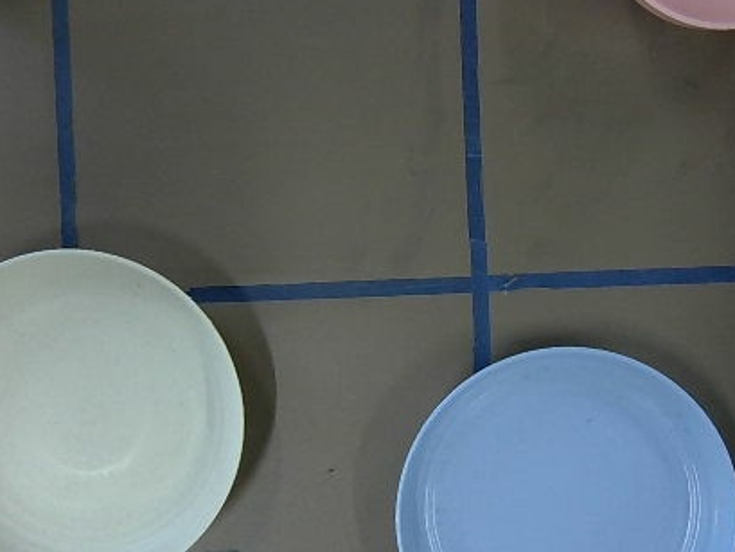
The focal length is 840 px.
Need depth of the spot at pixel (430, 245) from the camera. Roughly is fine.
Roughly 0.50 metres

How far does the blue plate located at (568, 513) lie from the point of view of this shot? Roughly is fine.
Roughly 0.50 metres

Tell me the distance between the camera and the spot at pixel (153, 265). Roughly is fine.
Roughly 0.52 metres

